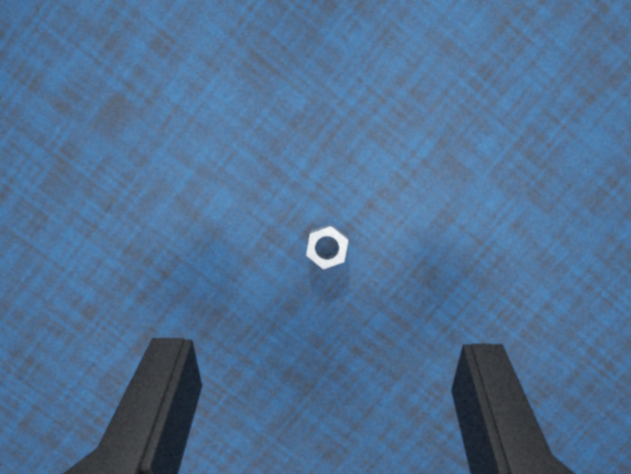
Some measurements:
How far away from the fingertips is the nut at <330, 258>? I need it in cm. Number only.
6.4

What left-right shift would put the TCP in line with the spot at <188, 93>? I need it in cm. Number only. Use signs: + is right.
-6.0

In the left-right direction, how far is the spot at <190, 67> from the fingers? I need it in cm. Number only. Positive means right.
-5.8

